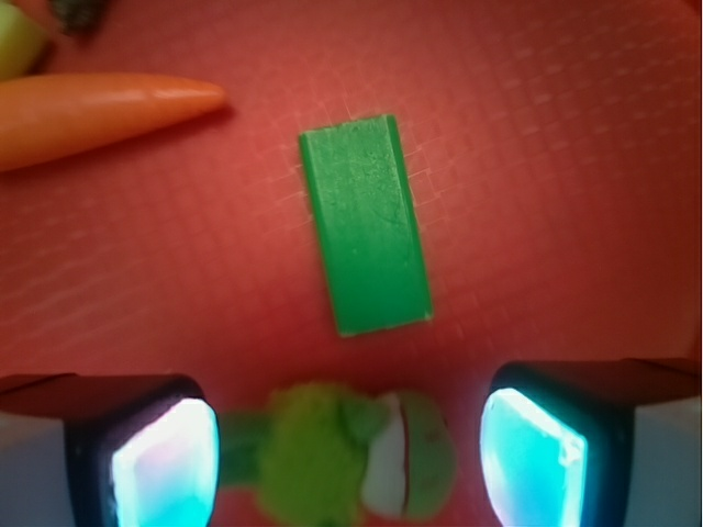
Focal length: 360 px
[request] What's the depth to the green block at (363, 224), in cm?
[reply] 10.5 centimeters.
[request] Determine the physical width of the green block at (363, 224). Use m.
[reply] 0.029 meters.
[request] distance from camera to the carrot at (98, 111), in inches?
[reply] 4.0 inches.
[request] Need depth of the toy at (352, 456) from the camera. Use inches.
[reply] 3.7 inches.
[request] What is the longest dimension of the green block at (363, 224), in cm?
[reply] 6.0 centimeters.
